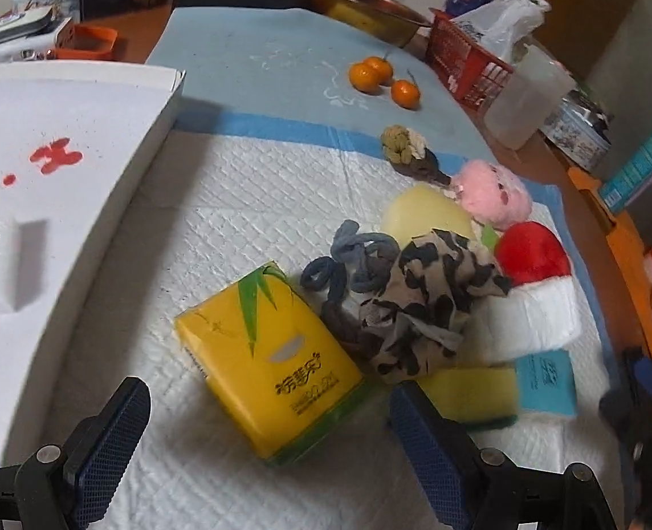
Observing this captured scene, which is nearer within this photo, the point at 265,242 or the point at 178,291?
the point at 178,291

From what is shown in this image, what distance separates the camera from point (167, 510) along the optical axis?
105mm

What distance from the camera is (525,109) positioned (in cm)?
36.5

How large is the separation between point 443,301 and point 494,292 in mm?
27

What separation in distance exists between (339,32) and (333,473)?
1.613 feet

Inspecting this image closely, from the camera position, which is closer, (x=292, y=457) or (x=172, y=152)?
(x=292, y=457)

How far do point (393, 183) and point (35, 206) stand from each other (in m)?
0.252

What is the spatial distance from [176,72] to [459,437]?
25.1cm

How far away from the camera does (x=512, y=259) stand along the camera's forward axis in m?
0.229

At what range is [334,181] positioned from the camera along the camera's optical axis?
24.4 cm

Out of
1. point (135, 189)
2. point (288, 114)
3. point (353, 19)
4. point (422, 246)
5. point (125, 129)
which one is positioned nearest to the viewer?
point (422, 246)

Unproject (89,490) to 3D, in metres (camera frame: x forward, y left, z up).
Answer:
(0.053, 0.051, -0.050)

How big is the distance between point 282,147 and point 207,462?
210 mm

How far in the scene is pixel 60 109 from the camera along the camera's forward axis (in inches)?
7.76

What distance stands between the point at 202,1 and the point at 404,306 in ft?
1.477

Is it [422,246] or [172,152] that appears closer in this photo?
[422,246]

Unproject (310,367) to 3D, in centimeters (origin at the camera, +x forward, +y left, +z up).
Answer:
(13.4, 0.5, -4.0)

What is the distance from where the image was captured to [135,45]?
28.4 centimetres

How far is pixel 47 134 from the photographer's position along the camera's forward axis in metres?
0.181

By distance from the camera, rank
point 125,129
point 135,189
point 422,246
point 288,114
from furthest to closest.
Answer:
point 288,114, point 125,129, point 135,189, point 422,246

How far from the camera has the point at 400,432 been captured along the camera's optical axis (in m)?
0.100

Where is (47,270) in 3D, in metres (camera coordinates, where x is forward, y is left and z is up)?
(0.136, 0.139, 0.001)

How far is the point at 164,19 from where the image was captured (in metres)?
0.341
